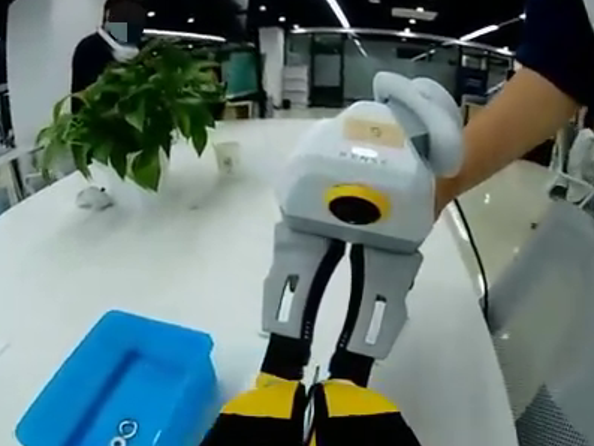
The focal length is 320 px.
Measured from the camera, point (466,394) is twenty-three centimetres away.
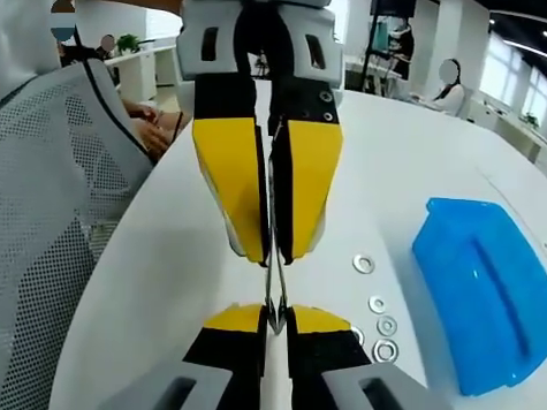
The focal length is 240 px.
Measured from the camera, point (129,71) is two hundred fifty-four centimetres away.
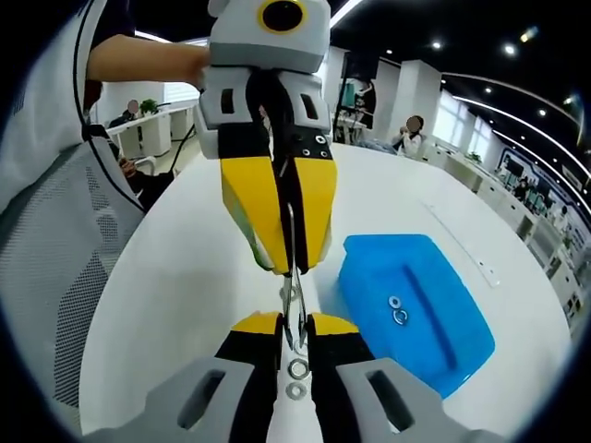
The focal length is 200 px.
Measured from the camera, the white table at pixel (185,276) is eighteen centimetres away.
